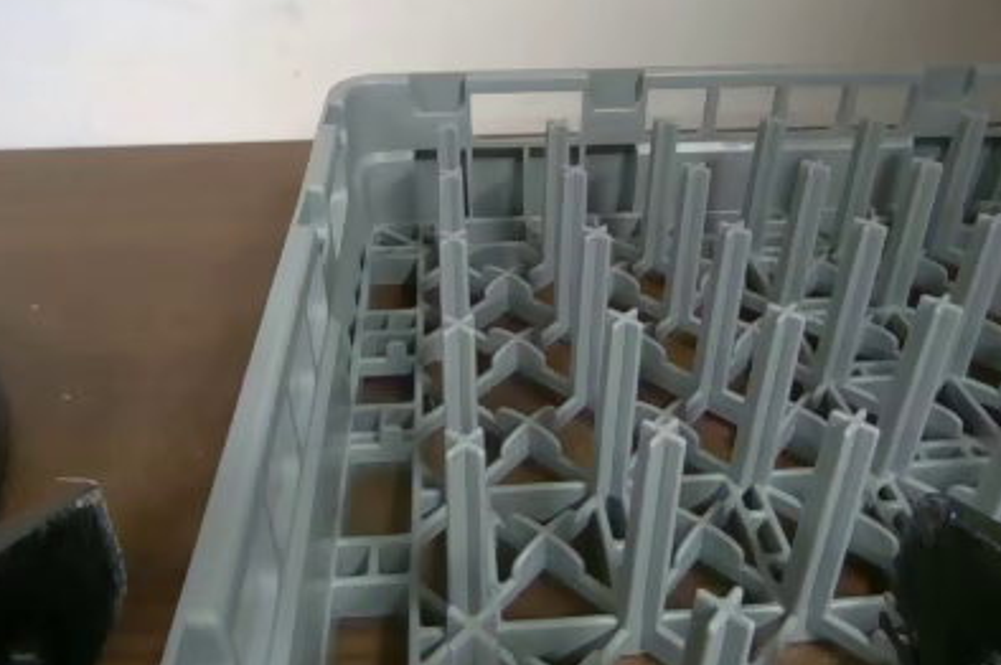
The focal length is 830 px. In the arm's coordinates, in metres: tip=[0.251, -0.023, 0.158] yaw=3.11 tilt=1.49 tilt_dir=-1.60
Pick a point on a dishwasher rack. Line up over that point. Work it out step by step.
Dishwasher rack: pixel (768, 361)
Going straight down, the gripper lands: below the image
Gap right in the image ≈ 0.085 m
Gap up in the image ≈ 0.151 m
Image right, in the arm's axes = (cos(yaw), sin(yaw)) = (cos(3.11), sin(3.11)) = (-1.000, 0.032)
Image up, in the arm's axes = (-sin(yaw), cos(yaw)) = (-0.032, -1.000)
Move = gap right × image right + gap up × image up = 0.085 × (-1.000, 0.032) + 0.151 × (-0.032, -1.000) = (-0.090, -0.148) m
Goal = tip + move = (0.251, -0.023) + (-0.090, -0.148) = (0.161, -0.171) m
Length of the move = √((-0.090)² + (-0.148)²) = 0.173 m
Lined up already (within 0.02 m)? 0.173 ≥ 0.02, so no
